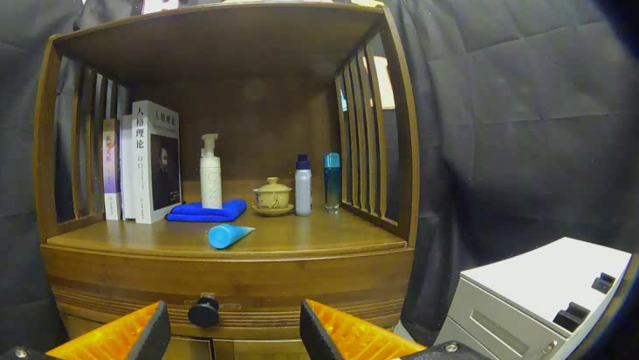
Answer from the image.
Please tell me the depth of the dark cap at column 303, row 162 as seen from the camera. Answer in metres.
0.582 m.

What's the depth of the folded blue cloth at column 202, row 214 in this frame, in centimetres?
It's about 49.6 cm away.

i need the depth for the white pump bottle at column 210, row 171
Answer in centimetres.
Around 54.6 cm.

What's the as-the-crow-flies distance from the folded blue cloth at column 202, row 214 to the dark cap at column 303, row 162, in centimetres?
23.3 cm or so.

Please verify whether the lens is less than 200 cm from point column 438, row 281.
yes

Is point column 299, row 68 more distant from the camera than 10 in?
yes

